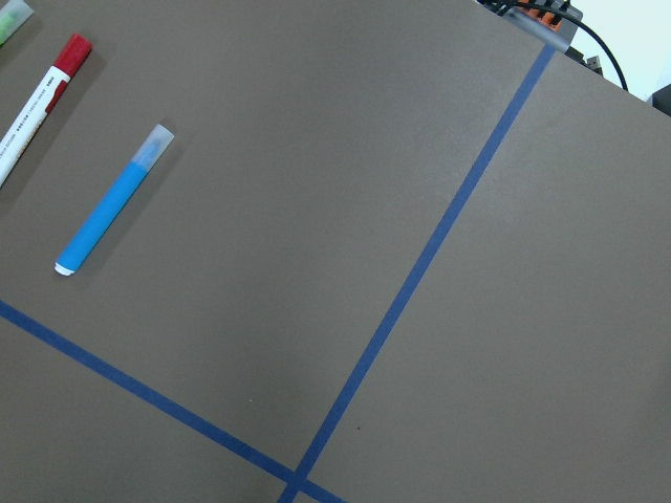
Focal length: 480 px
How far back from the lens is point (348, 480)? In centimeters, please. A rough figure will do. 37 cm
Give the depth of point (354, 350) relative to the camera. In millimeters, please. 373 mm
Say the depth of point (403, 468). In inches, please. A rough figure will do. 14 in
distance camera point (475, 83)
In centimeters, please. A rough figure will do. 39 cm
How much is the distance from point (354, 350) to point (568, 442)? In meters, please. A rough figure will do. 0.18 m
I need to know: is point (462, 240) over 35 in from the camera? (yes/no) no
